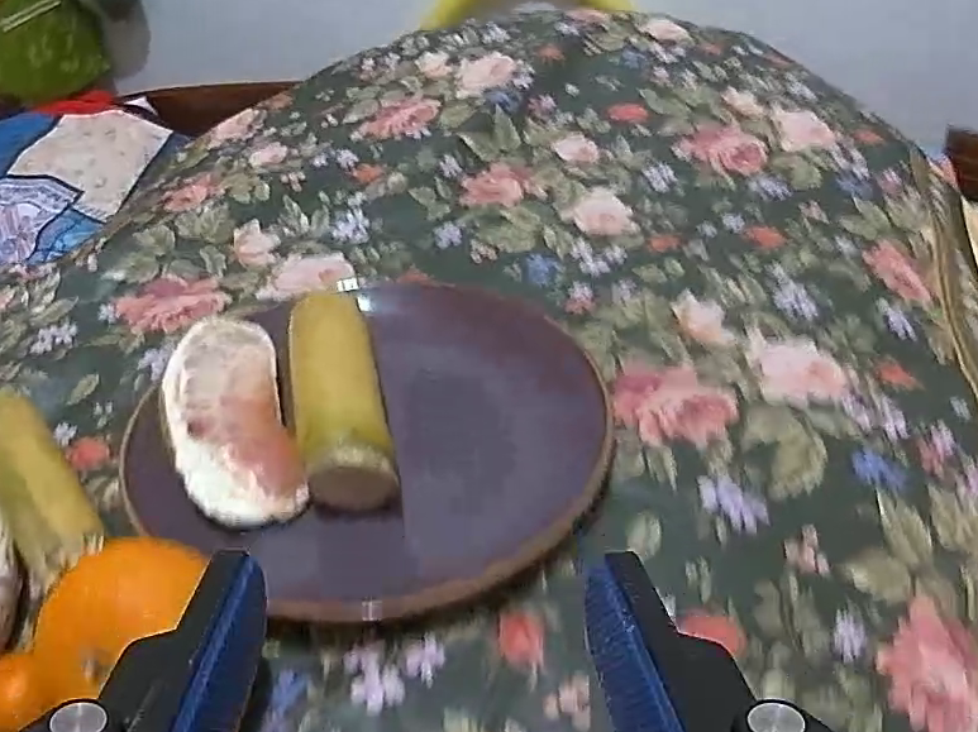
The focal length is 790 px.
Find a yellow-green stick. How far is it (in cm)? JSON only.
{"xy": [337, 398], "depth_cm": 28.9}
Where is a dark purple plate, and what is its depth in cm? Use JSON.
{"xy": [507, 430], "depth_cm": 30.7}
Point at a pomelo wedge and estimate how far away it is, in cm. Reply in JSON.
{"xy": [227, 430], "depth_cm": 29.8}
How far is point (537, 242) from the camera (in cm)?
44.5
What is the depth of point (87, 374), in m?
0.36
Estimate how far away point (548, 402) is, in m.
0.31
